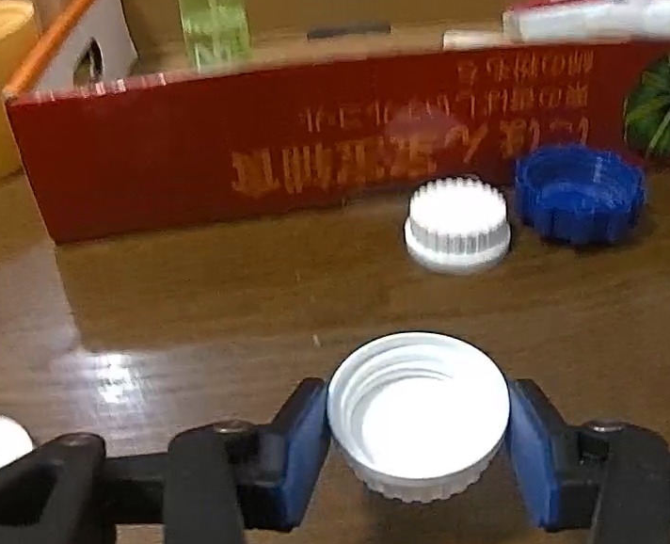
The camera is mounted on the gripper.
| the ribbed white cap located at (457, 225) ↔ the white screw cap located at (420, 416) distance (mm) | 122 |
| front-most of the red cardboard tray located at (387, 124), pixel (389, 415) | pixel (389, 415) |
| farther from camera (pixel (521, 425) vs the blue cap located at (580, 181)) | blue cap located at (580, 181) |
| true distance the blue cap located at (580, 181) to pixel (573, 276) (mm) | 46 |
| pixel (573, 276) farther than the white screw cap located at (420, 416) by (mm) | 104 |
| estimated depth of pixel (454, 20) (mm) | 472 |
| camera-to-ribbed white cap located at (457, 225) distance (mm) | 257 |
